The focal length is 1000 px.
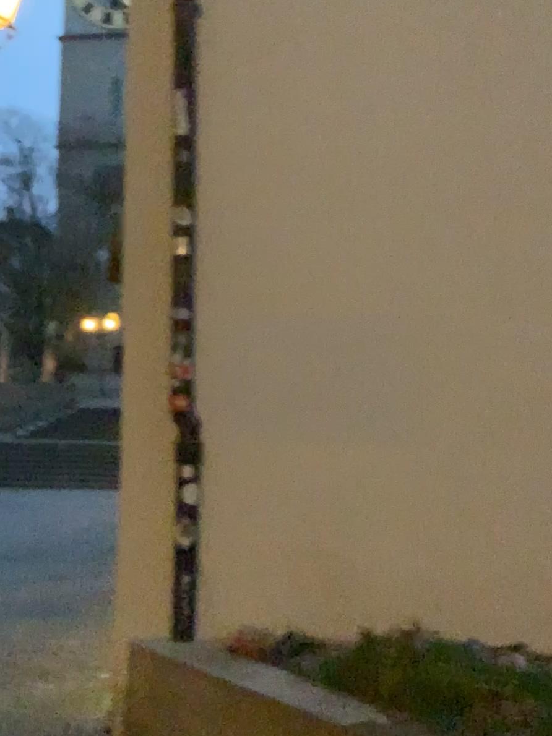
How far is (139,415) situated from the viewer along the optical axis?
14.6ft

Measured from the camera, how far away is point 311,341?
4525mm

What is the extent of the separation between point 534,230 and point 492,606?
1.66 m

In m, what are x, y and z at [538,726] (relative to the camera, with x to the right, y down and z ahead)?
(0.83, 1.13, 3.17)

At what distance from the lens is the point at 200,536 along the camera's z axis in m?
4.56

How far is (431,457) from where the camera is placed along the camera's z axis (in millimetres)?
4438

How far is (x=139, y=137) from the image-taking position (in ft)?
15.0

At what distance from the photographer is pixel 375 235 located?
177 inches

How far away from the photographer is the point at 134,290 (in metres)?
4.53

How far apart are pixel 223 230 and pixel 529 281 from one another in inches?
55.6

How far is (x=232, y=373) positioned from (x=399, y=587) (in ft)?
3.96

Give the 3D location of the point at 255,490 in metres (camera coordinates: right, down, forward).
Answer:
(-0.09, 0.55, 4.55)

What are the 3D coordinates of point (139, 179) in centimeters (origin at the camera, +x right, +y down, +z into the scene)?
(-63, -87, 457)

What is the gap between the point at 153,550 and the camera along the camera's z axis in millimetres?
4553

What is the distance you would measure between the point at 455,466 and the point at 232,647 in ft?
4.15

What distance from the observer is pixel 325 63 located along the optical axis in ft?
14.9

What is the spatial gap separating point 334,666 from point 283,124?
238 cm
